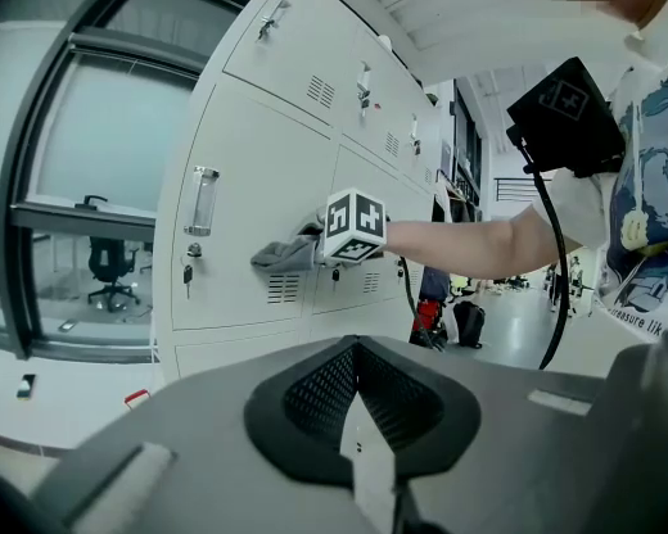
What's the depth to the cloth at <287, 256>?
A) 0.491 meters
B) 0.343 meters
-> B) 0.343 meters
How much distance separates the camera from the handle at <202, 200>?
A) 0.544 meters
B) 0.280 meters
C) 0.144 meters
D) 1.056 meters
-> B) 0.280 meters
What's the distance from my viewpoint to the spot at <303, 104>?
A) 0.189 meters
B) 0.327 meters
C) 0.109 meters
-> B) 0.327 meters
Distance from camera: which is greater, the spot at <397, 85> or the spot at <491, 198>?
A) the spot at <491, 198>
B) the spot at <397, 85>
-> A) the spot at <491, 198>
Check which of the spot at <499, 150> and the spot at <226, 154> is farther from the camera.
A) the spot at <226, 154>
B) the spot at <499, 150>
-> B) the spot at <499, 150>
Please tell me the depth of the spot at <518, 198> as seen from the camera.
A) 3.742 meters
B) 6.572 meters
-> A) 3.742 meters
